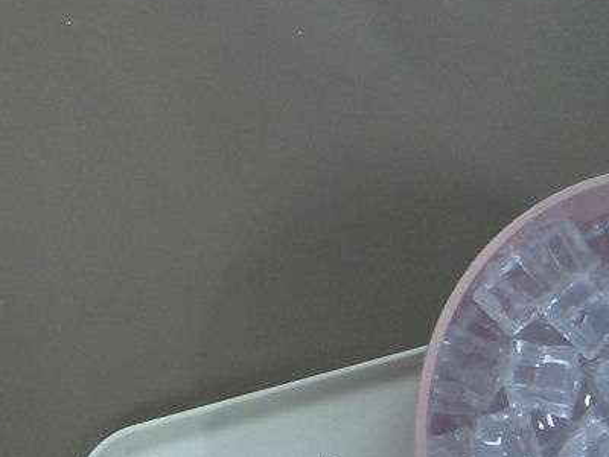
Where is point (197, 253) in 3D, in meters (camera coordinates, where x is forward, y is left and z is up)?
(0.346, 0.053, -0.012)

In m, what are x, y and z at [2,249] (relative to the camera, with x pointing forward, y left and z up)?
(0.339, 0.149, -0.010)

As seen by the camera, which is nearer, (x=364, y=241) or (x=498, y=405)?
(x=498, y=405)

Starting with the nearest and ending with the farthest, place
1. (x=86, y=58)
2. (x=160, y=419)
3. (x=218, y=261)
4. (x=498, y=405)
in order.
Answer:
(x=498, y=405) < (x=160, y=419) < (x=218, y=261) < (x=86, y=58)

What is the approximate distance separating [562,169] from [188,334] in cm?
20.6

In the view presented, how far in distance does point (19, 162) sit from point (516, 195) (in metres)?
0.253

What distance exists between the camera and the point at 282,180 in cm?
35.9

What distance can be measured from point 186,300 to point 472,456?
5.83 inches

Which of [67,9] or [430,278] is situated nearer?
[430,278]

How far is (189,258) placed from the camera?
345 millimetres

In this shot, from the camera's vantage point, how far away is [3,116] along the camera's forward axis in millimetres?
357

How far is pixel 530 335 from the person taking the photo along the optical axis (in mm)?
279

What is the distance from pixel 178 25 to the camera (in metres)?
0.378

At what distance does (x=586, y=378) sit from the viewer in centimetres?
28.1

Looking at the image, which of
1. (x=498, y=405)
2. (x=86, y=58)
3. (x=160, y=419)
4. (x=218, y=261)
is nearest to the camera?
(x=498, y=405)

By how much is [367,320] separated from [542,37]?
0.182 metres

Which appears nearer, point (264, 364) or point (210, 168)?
point (264, 364)

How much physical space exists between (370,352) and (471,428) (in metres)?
0.078

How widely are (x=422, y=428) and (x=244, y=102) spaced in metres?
0.199

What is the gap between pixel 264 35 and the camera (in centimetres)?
38.0

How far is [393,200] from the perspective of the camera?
360 mm

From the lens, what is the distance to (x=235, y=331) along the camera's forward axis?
33.7cm

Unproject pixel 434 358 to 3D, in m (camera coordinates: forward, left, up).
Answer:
(0.241, -0.043, -0.043)
